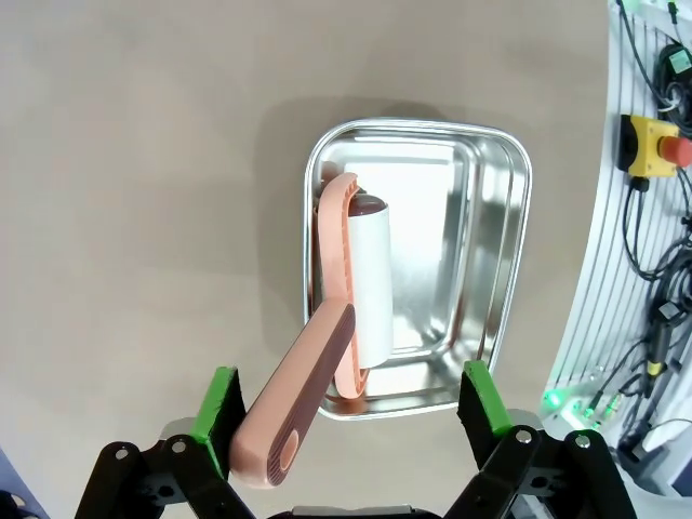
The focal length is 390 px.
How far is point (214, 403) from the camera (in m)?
0.11
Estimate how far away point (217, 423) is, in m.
0.11
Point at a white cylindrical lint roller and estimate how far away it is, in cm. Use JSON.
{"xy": [369, 213], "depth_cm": 20.2}
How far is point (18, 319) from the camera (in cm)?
23.2
